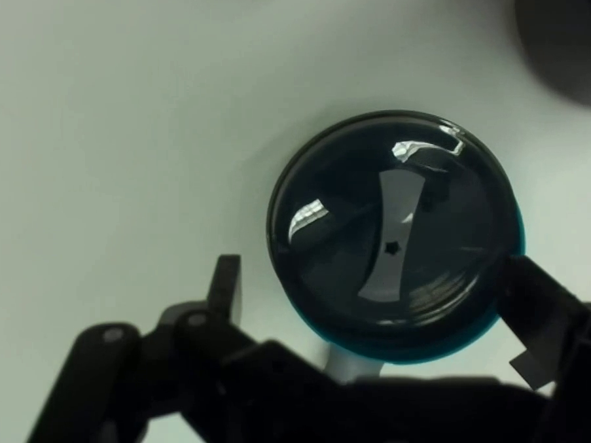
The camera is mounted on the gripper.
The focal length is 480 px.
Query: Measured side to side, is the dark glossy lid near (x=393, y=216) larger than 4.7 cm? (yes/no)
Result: yes
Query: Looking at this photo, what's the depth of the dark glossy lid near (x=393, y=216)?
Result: approx. 221 mm
